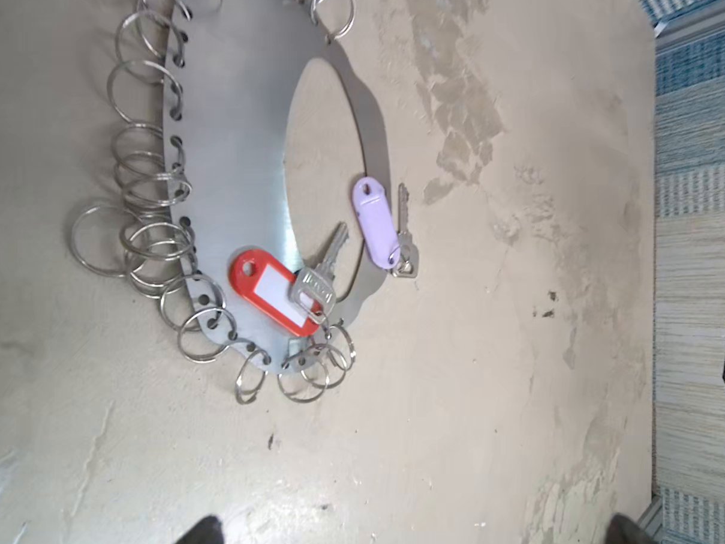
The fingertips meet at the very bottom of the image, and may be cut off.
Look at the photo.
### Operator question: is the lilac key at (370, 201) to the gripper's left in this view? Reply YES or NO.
YES

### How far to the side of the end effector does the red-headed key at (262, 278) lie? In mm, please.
left by 69

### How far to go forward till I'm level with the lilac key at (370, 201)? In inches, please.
6.3

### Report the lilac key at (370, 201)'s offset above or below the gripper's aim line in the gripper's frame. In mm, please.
up by 35

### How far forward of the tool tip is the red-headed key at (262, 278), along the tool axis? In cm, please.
10.2

